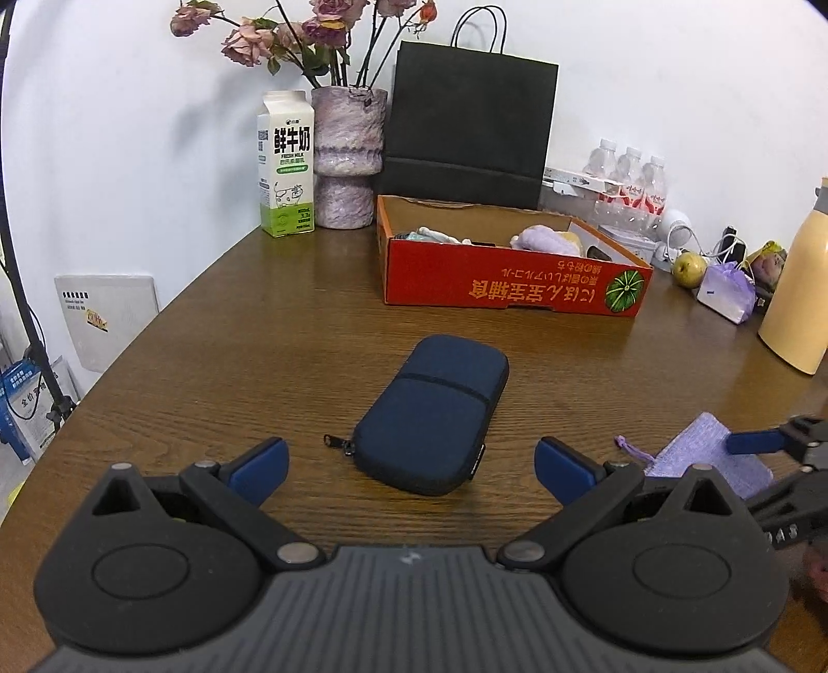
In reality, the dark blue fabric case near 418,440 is 2.7 in wide.
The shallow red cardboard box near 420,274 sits 14.9 in from the camera.
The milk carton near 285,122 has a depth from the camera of 18.8 in.
